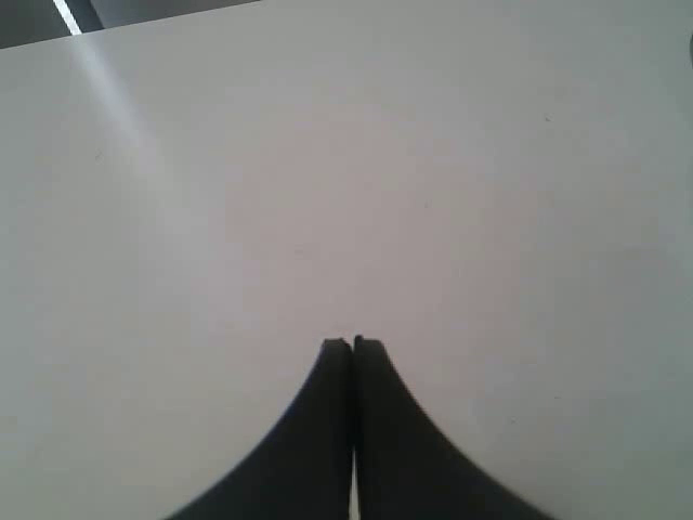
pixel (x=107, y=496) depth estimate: 23.2 centimetres
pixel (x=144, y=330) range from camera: 29.9 centimetres
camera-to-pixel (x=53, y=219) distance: 39.4 centimetres
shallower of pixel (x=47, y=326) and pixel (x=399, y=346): pixel (x=399, y=346)
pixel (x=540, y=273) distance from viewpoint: 28.4 centimetres
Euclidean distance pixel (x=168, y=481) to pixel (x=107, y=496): 2.7 centimetres
